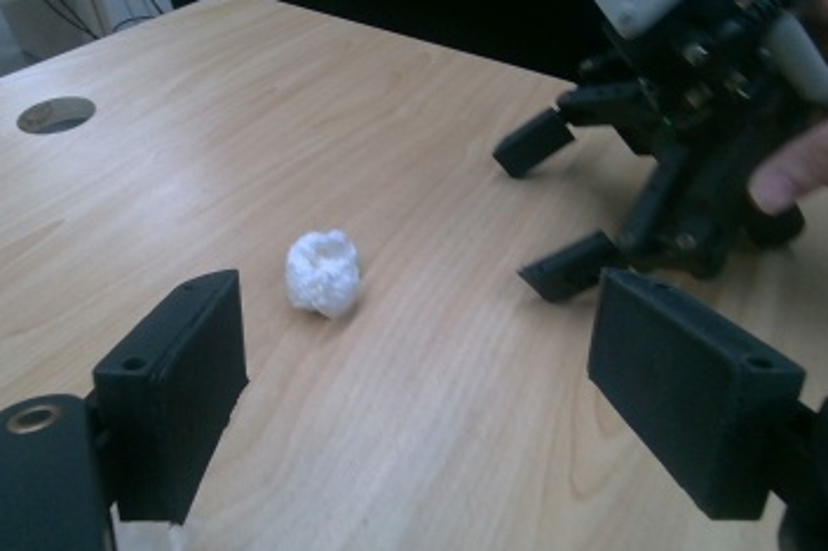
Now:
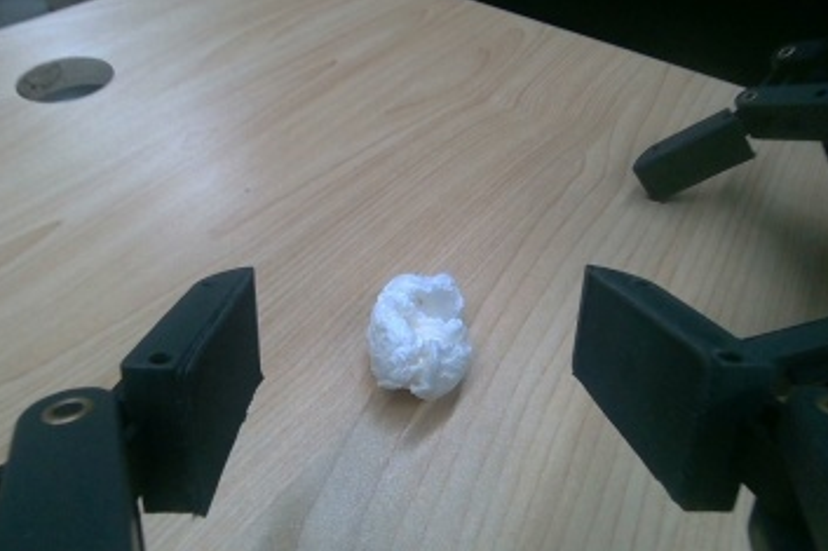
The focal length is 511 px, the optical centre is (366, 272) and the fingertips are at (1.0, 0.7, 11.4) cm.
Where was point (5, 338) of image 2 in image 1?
[29, 300]
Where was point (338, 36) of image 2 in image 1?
[279, 67]
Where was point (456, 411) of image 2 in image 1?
[352, 325]
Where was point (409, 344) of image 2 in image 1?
[310, 275]
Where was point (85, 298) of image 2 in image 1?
[85, 271]
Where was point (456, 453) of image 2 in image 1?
[351, 348]
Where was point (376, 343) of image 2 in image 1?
[289, 277]
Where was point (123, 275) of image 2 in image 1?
[112, 254]
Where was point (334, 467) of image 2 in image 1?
[263, 366]
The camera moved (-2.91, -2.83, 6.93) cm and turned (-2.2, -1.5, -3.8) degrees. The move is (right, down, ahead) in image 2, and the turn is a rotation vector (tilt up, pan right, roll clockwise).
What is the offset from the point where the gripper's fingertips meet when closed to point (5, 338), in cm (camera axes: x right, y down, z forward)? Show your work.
In image 1: (29, 300)
Lens distortion: small
Without the rotation = (29, 300) rotated by (2.2, 1.5, 3.8) degrees = (48, 259)
Shift in y = 259 - 338 = -79 px
Pixels from centre = 259 - 272 = -13 px
Depth = (focal length * move down - pixels from centre * move ahead) / shift = (511 * (-2.83) - (-13) * 6.93) / (-79) = (-1446.13 - (-90.09)) / (-79) = -1356.04 / (-79) = 17.2 cm
Right of the camera ≈ -12.3 cm
Down from the camera ≈ 2.3 cm
Offset = (right, down, depth) - fingertips = (-12.3, 2.3, 17.2) - (1.0, 0.7, 11.4) = (-13.3, 1.6, 5.8) cm
Is that point where the fingertips would close? no
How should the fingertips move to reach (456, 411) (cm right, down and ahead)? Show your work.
In image 1: (352, 325)
Lens distortion: small
Without the rotation = (352, 325) rotated by (2.2, 1.5, 3.8) degrees = (363, 305)
Shift in y = 305 - 411 = -106 px
Pixels from centre = 305 - 272 = 33 px
Depth = (focal length * move down - pixels from centre * move ahead) / shift = (511 * (-2.83) - 33 * 6.93) / (-106) = (-1446.13 - 228.69) / (-106) = -1674.82 / (-106) = 15.8 cm
Right of the camera = (x - centre x) * depth / focal length = (456 - 366) * 15.8 / 511 = 2.8 cm
Down from the camera = (y - centre y) * depth / focal length = (411 - 272) * 15.8 / 511 = 4.3 cm
Offset = (right, down, depth) - fingertips = (2.8, 4.3, 15.8) - (1.0, 0.7, 11.4) = (1.8, 3.6, 4.4) cm
Is that point where the fingertips would close? no
